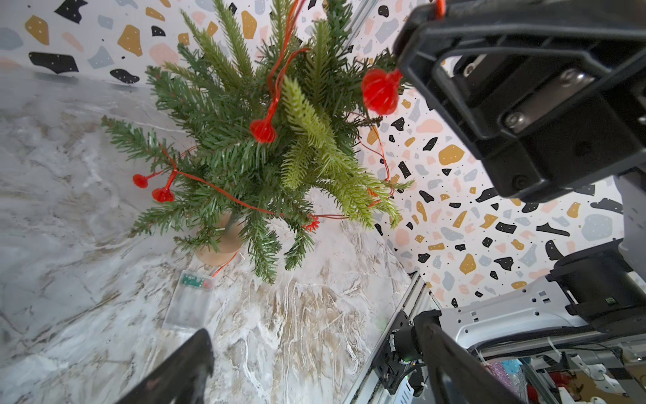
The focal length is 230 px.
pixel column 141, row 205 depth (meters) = 0.373
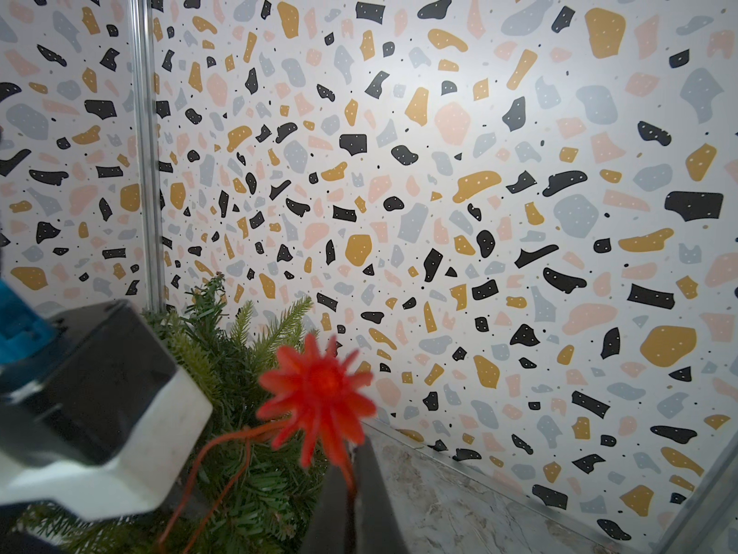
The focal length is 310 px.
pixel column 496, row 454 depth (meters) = 0.614
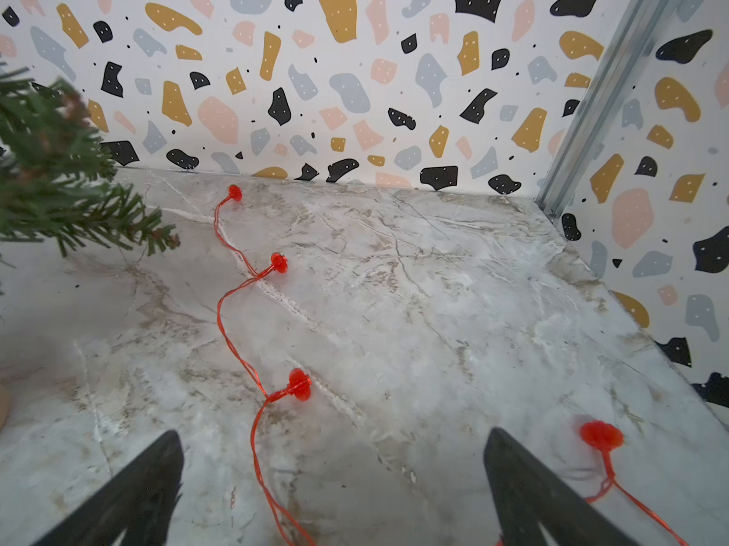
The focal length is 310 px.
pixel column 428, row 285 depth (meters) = 0.298
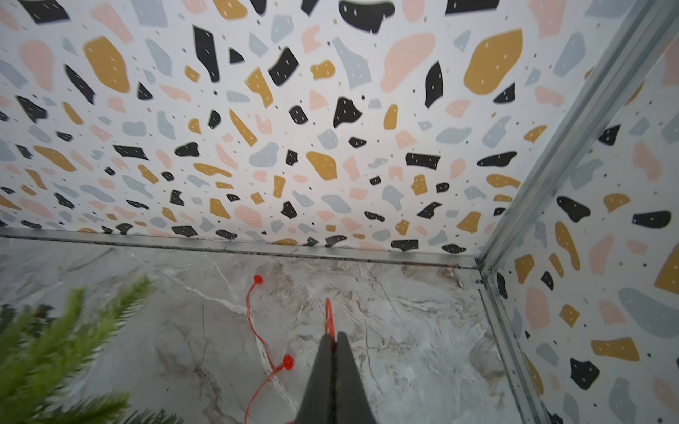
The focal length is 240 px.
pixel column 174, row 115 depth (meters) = 0.368
